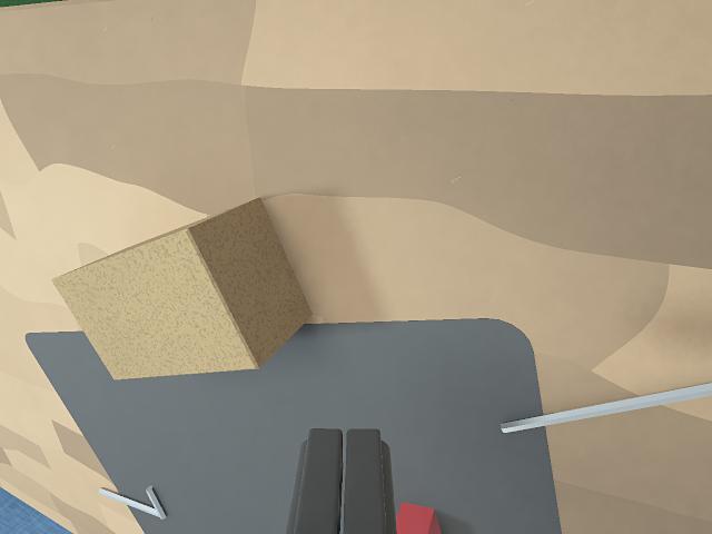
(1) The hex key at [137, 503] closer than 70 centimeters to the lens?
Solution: yes
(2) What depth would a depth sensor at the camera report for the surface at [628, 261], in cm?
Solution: 11.6 centimeters
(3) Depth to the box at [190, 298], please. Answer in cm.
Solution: 14.1 centimeters
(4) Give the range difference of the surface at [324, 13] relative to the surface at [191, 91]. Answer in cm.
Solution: -3.1 centimeters
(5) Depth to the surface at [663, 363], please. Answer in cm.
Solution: 12.4 centimeters
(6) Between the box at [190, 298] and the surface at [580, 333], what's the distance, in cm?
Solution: 13.2 centimeters
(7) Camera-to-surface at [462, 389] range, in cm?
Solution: 15.9 centimeters
